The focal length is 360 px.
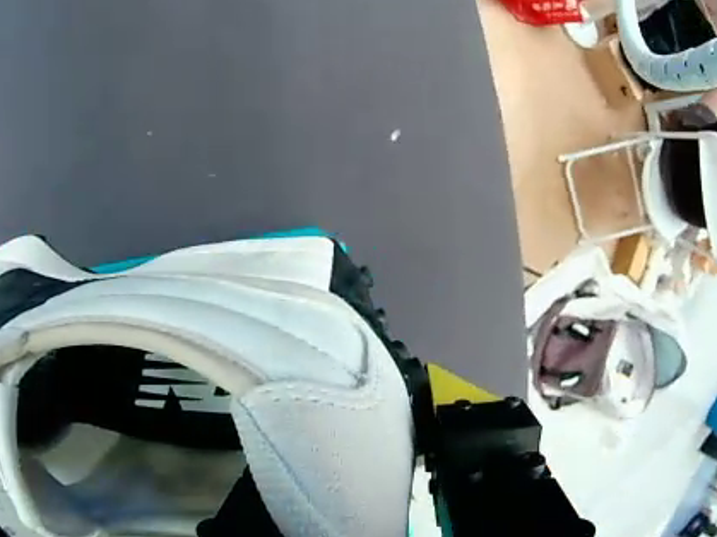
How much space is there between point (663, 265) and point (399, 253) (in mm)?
1764

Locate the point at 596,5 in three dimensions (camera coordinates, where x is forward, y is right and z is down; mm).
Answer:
(1064, 1078, -1194)

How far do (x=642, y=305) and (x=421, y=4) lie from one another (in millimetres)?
1008

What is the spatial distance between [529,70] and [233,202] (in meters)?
1.39

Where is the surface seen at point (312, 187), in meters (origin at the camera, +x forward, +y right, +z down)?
(0.347, -0.046, -0.079)

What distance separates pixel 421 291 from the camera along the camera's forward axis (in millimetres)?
391

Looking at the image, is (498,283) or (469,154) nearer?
(469,154)

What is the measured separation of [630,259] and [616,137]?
592 mm

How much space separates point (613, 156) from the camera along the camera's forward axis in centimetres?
131.5

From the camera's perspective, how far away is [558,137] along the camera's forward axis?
4.134ft

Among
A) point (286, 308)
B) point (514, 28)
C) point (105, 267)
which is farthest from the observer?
point (514, 28)

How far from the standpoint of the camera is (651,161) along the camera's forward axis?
0.93m

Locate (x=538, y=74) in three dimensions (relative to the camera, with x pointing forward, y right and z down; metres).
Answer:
(1.197, 0.730, -0.790)

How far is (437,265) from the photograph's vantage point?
1.279ft

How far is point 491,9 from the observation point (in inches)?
43.86

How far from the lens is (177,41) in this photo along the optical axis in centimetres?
28.7

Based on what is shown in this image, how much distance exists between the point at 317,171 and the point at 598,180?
4.907 feet

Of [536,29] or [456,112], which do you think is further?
[536,29]

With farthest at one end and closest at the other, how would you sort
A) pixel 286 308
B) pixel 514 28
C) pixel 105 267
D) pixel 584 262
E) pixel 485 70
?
pixel 514 28, pixel 584 262, pixel 485 70, pixel 105 267, pixel 286 308

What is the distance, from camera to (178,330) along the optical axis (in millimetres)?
72

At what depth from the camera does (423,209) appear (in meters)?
0.38

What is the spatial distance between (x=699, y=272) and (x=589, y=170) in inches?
39.19
